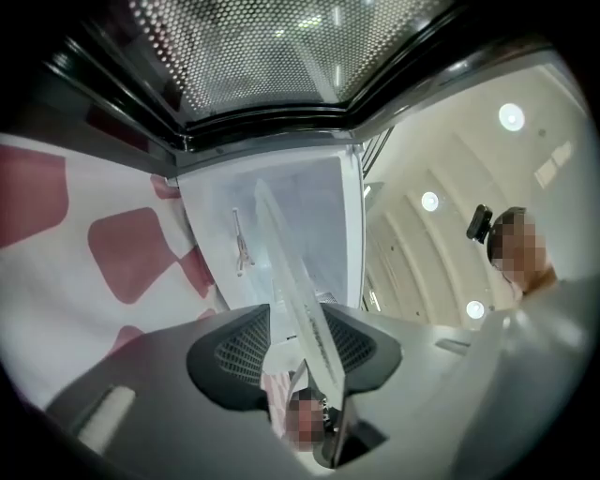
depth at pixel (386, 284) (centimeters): 438
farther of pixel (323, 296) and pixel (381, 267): pixel (381, 267)
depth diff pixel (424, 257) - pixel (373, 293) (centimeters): -133
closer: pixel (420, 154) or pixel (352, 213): pixel (352, 213)
